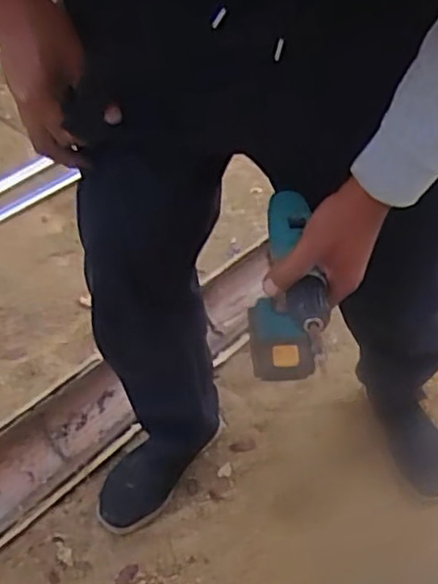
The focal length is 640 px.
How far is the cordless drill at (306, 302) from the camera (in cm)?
70.5
